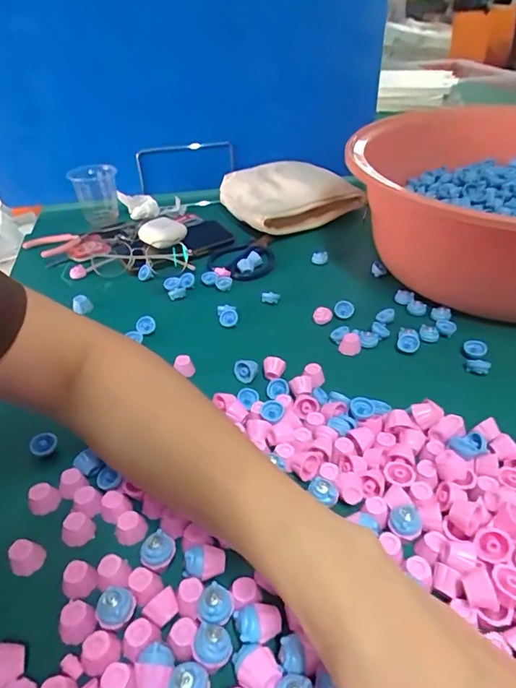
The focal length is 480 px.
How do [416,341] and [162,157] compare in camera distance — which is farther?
[162,157]

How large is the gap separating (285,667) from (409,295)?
372 millimetres

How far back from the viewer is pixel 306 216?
643mm

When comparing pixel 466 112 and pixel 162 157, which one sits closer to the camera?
pixel 466 112

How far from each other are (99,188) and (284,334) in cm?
40.1

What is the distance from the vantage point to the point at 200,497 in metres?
0.233

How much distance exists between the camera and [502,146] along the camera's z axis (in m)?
0.705

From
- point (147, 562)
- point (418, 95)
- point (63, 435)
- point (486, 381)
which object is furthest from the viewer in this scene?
point (418, 95)

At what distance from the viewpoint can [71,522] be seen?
308 mm

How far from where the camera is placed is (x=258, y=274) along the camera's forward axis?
582 mm

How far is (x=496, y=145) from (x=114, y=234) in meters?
0.562

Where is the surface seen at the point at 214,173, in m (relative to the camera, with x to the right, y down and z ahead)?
(-0.069, -0.271, 0.762)

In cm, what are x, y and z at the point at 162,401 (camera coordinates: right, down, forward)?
(-5.3, 3.2, 26.9)

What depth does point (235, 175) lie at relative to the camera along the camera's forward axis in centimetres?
68.7

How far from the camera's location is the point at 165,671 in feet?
0.787

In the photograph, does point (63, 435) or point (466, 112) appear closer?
point (63, 435)

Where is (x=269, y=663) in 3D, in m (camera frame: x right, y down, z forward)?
(0.006, 0.160, 0.241)

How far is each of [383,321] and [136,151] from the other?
0.481m

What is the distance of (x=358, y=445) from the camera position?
1.154ft

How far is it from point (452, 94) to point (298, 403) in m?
1.123

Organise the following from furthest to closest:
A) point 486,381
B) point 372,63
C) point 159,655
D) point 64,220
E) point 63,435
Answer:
1. point 64,220
2. point 372,63
3. point 486,381
4. point 63,435
5. point 159,655

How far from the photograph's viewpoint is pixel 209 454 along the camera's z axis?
0.244 meters

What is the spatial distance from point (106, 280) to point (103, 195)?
0.213 metres
